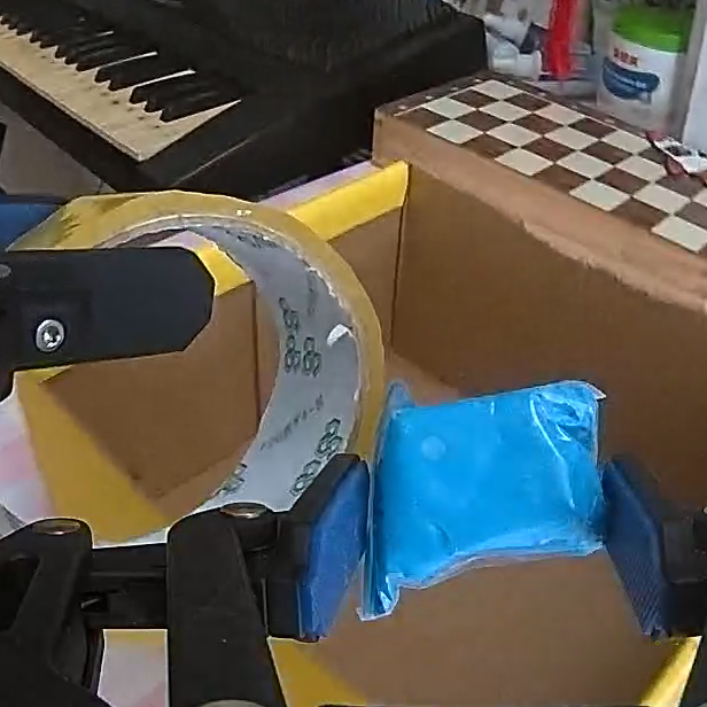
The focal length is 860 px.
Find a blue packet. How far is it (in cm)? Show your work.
Position in the image: (497, 478)
Edges: (373, 514), (600, 480)
Span in pixels = sqrt((600 - 373)^2 + (514 - 480)^2) = 230 px
Physical span: about 3.5 cm
Distance = focal length * physical span / span in pixels = 860 * 3.5 / 230 = 13.1 cm
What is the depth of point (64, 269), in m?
0.114
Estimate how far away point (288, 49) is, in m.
0.727
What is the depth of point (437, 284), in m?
0.425
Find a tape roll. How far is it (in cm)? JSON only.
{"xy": [331, 348], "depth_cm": 16.5}
